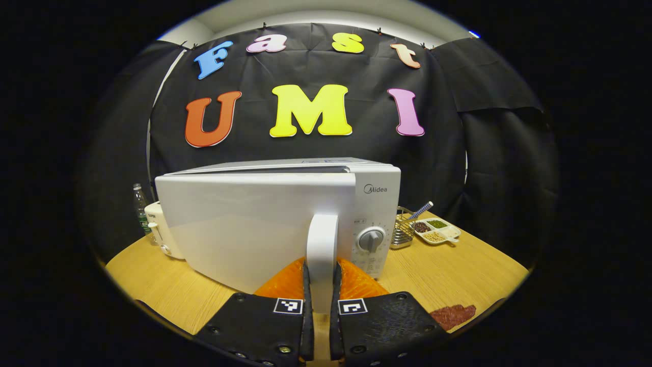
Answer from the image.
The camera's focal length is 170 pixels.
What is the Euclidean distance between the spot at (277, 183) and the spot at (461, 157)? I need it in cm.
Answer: 91.0
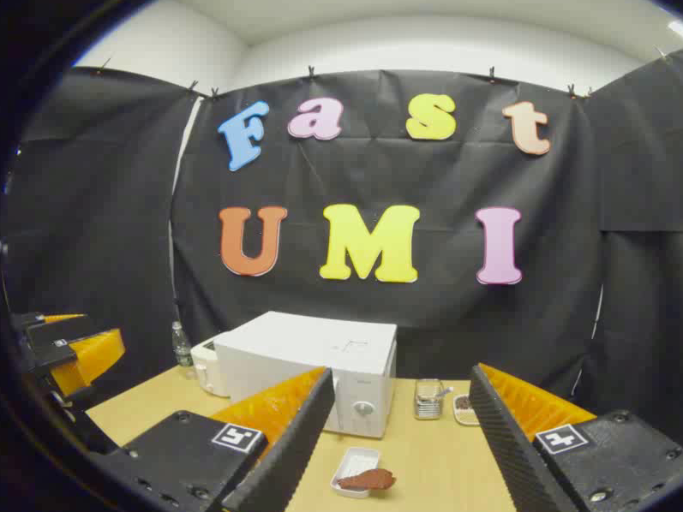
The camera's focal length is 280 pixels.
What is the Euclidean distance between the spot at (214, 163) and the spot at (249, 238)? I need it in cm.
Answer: 42.0
